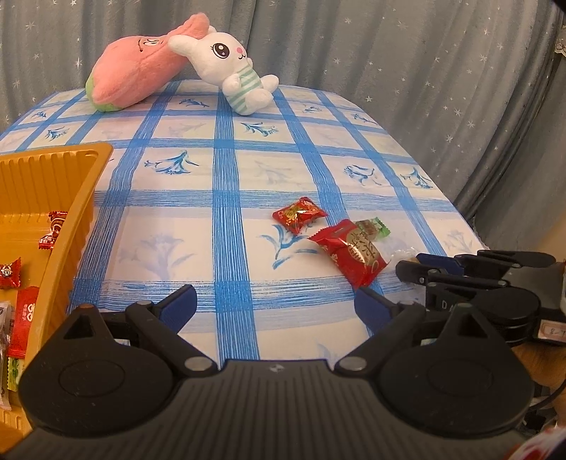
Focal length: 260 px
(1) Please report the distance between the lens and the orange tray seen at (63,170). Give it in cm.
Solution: 18.7 cm
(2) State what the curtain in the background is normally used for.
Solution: A curtain is normally used to block light or give privacy.
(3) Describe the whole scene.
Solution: A table with a blue and white checked, floral-patterned cloth has a few small wrapped packets on it, and a yellow-orange tray holding more packets stands at the left. Two plush toys sit at the far edge in front of a grey curtain. Black gripper parts show in the foreground, and another black gripper reaches in from the right.
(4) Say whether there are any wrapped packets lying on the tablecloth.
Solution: Yes, there are wrapped packets lying on the tablecloth.
